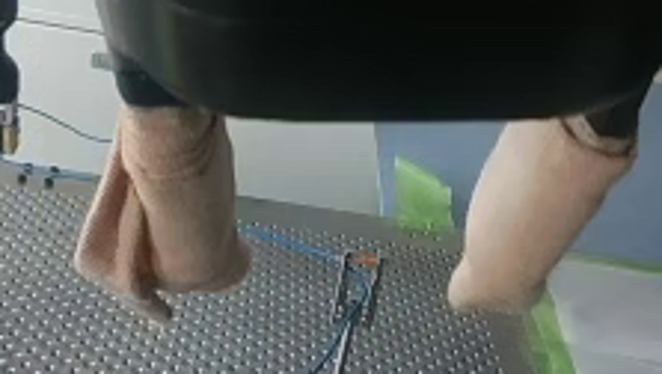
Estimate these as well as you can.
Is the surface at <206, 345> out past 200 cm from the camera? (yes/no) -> No
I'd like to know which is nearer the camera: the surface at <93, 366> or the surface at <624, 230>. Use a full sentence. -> Measured from the camera, the closer of the surface at <93, 366> and the surface at <624, 230> is the surface at <93, 366>.
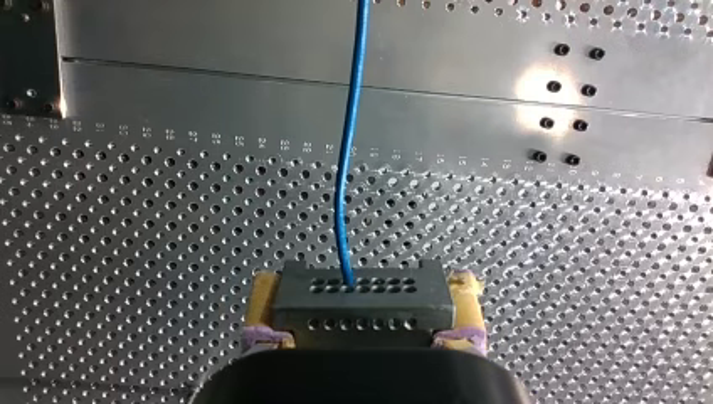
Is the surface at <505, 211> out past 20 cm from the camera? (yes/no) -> Yes
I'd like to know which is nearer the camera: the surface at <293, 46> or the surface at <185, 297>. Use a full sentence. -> Measured from the camera, the closer of the surface at <293, 46> and the surface at <185, 297> is the surface at <293, 46>.
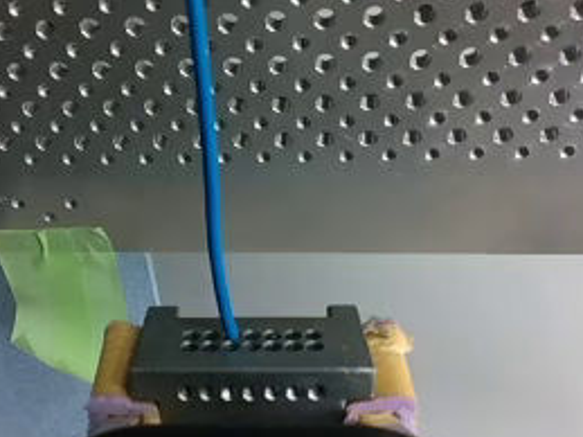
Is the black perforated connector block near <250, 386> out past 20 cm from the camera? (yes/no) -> No
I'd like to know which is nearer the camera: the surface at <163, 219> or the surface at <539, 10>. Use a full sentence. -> Measured from the camera, the closer of the surface at <163, 219> and the surface at <539, 10> is the surface at <539, 10>.
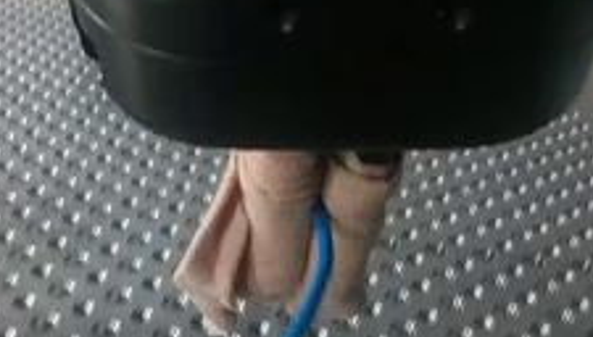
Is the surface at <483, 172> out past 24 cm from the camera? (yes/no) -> Yes
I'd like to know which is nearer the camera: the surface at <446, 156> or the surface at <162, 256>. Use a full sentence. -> Measured from the camera, the closer of the surface at <446, 156> and the surface at <162, 256> is the surface at <162, 256>.
